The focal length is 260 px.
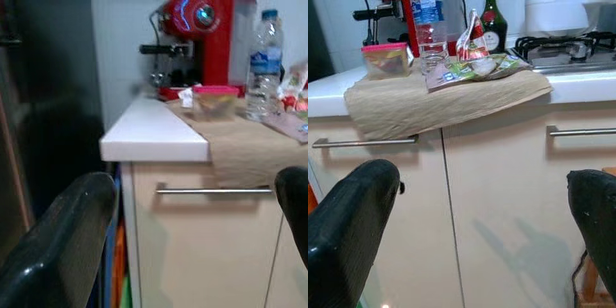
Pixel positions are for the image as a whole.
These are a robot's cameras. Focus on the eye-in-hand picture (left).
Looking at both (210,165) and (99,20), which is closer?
(210,165)

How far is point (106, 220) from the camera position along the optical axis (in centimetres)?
9.1

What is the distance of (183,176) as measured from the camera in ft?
1.408

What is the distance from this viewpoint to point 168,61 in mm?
860

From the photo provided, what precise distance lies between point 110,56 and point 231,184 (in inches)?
29.37

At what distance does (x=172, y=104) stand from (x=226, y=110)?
0.232 metres

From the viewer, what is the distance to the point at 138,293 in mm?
541

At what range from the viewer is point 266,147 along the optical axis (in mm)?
388

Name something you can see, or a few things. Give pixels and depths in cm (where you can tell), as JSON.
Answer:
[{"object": "white bench", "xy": [151, 131]}, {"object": "snack packet", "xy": [295, 86], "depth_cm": 51.8}, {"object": "pink-lidded container", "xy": [214, 101], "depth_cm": 49.8}, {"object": "red coffee machine", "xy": [199, 42], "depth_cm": 77.0}, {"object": "water bottle", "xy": [265, 65]}]

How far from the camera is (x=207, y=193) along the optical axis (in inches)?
16.86

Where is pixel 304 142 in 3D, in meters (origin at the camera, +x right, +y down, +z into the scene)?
(0.234, -0.018, 0.389)

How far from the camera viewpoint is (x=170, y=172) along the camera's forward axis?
42.9 cm

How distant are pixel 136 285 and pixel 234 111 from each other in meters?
0.401

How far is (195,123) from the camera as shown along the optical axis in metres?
0.490

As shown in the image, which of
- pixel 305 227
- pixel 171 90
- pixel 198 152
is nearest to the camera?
pixel 305 227

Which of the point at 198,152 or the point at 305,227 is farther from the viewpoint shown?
the point at 198,152

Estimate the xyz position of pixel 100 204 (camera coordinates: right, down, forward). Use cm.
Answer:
(-1.7, 1.6, 8.4)

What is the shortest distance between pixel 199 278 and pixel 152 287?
0.320ft
